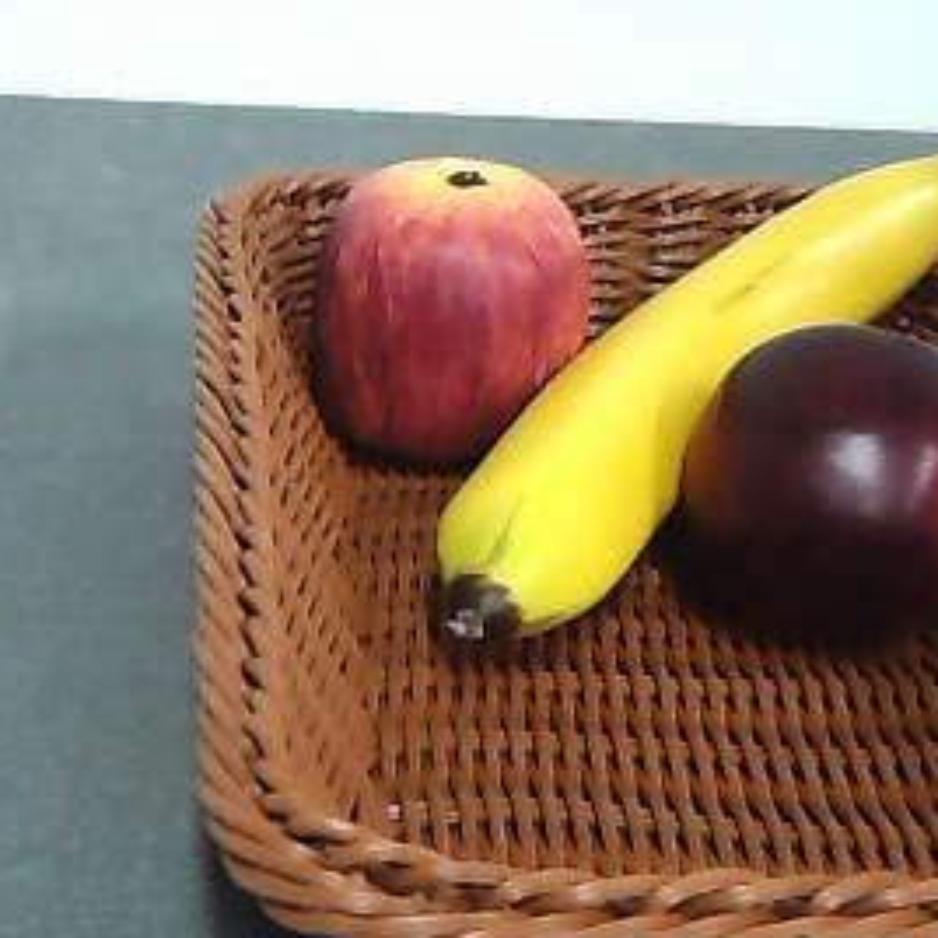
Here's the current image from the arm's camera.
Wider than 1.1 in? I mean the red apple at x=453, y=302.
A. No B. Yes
B
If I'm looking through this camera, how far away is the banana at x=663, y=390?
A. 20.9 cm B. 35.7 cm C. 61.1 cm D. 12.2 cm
B
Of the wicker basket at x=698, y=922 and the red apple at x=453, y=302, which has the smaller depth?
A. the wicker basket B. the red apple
A
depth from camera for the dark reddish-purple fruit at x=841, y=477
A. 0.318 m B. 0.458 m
A
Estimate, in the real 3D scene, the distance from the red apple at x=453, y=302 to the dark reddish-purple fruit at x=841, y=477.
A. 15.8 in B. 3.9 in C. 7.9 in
B
